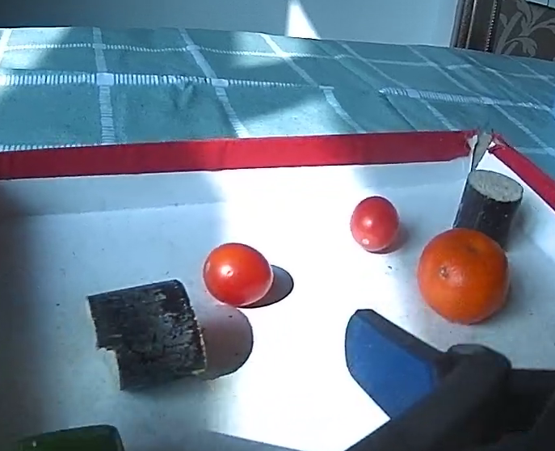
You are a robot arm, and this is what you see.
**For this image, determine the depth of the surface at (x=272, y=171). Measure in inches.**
12.6 in.

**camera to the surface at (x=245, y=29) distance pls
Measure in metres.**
1.090 m.

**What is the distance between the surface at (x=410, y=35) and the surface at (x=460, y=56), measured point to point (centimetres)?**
44.0 cm.

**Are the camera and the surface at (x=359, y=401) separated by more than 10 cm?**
Yep.

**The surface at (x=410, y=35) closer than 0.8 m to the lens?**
Nope.

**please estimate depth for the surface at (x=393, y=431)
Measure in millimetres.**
79 mm.

